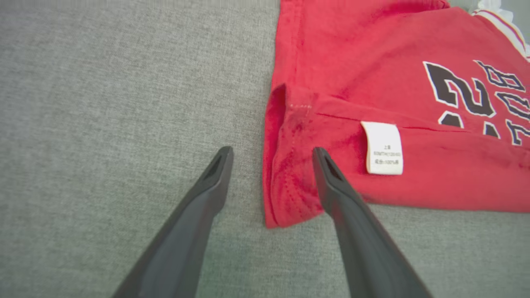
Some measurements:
> If the robot picked up the label near (385, 151), which way would it have to carry it in the image to reach the grey cushion near (135, 77), down or up? Return JSON.
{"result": "up"}
> With the grey cushion near (135, 77) as the destination, does the garment near (411, 64) travel closer to the camera or farther from the camera? Return JSON.
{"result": "closer"}
> To move the garment near (411, 64) onto the spot where the label near (385, 151) is, which way and how far in camera left/right, up/down and forward/back? (in cm) Count right and down and forward as positive. Return JSON.
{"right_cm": -5.5, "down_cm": 7.2, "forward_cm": -5.1}
> one word, left or right: which side of the grey cushion near (135, 77) is the garment near (411, 64) on in the picture? Return JSON.
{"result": "right"}
